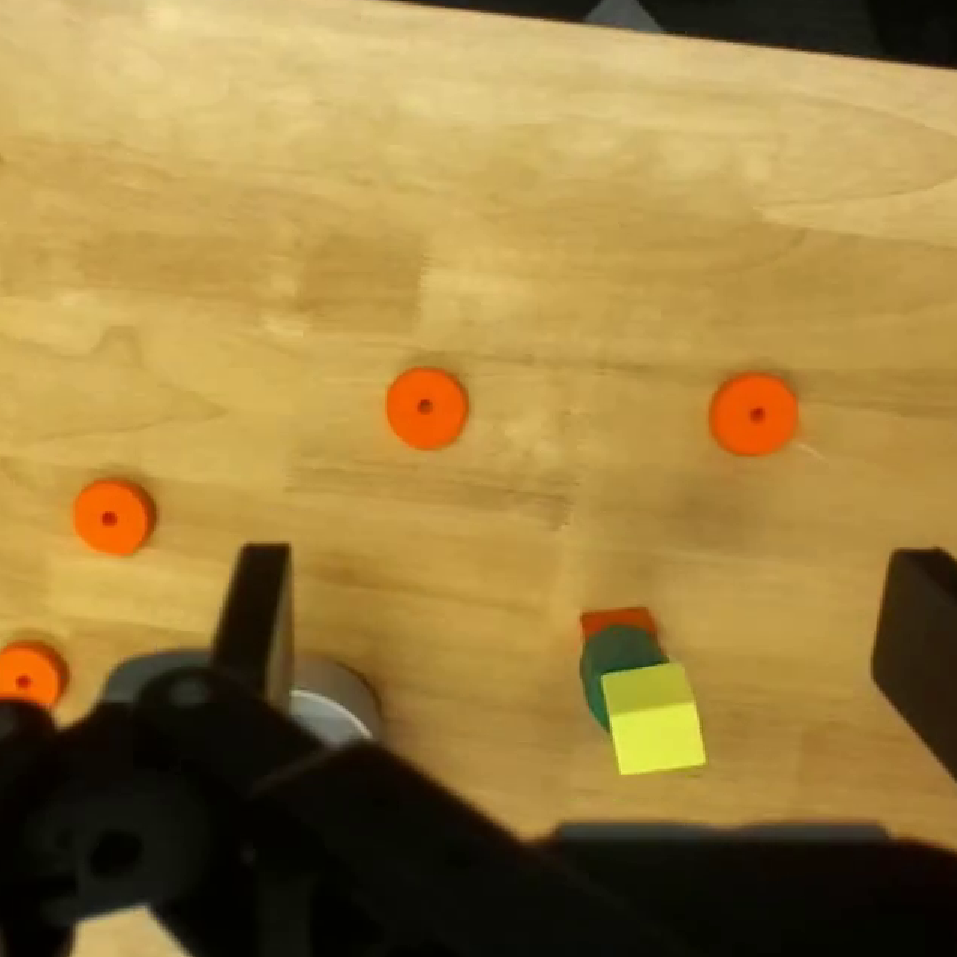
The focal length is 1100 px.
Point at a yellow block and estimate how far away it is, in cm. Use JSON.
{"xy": [650, 693], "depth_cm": 44.4}
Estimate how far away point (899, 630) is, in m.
0.15
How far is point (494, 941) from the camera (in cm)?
7.4
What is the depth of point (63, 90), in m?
0.49
